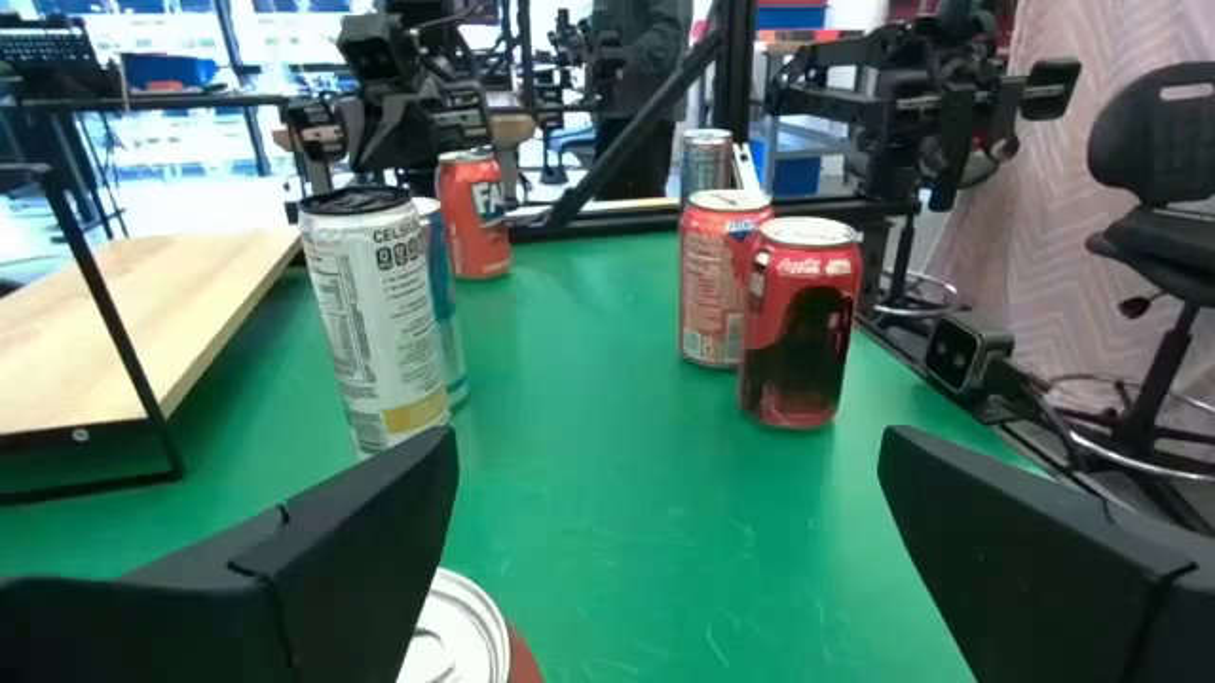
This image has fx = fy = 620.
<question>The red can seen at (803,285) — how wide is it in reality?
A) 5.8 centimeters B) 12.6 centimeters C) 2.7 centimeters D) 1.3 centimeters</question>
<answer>A) 5.8 centimeters</answer>
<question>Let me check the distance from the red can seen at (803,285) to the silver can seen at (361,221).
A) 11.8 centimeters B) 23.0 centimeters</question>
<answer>B) 23.0 centimeters</answer>
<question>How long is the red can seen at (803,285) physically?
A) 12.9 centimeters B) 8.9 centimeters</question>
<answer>A) 12.9 centimeters</answer>
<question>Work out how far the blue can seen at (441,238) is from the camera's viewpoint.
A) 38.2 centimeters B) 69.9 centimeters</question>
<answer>A) 38.2 centimeters</answer>
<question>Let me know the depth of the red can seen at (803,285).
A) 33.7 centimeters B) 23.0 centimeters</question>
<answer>A) 33.7 centimeters</answer>
